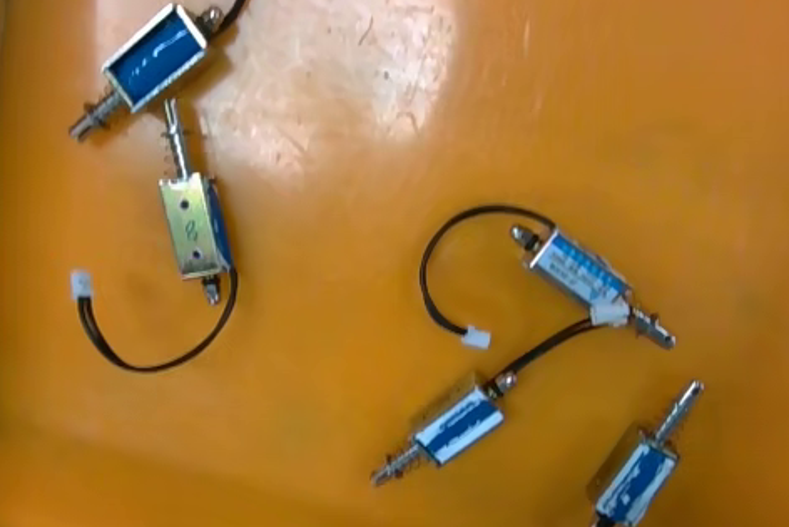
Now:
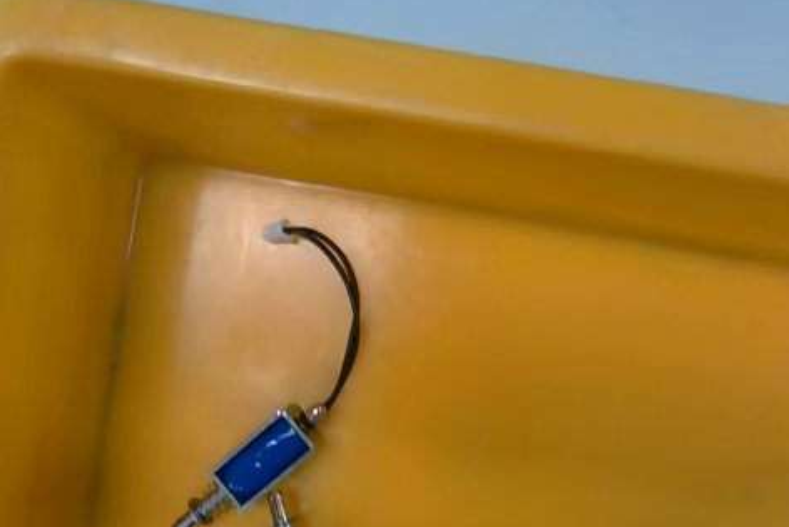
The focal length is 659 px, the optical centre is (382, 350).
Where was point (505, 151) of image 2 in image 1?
out of view
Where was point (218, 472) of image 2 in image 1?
[111, 68]
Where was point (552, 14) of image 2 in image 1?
out of view
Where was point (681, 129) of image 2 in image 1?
out of view
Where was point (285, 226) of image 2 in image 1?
out of view
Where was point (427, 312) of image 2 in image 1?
out of view
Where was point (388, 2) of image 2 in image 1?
out of view
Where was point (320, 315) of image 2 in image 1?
out of view
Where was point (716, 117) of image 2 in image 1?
out of view
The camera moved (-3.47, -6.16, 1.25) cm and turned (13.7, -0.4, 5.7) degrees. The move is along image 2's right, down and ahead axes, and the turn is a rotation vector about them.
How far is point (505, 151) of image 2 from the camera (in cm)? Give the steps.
Same point in image 1: out of view, so can't triangulate
Depth by eye ≈ 14.3 cm
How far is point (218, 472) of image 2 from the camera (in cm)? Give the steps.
Same point in image 1: (111, 68)
Lens distortion: small
Corrected for the turn = (111, 68) rotated by (-13.7, 0.4, -5.7) degrees = (116, 266)
Parallax in y = 266 - 472 = -206 px
Pixels from centre = 266 - 350 = -84 px
Depth = (focal length · move down - pixels from centre · move ahead) / parallax = (659 · (-6.16) - (-84) · 1.25) / (-206) = (-4059.44 - (-105)) / (-206) = -3954.44 / (-206) = 19.2 cm
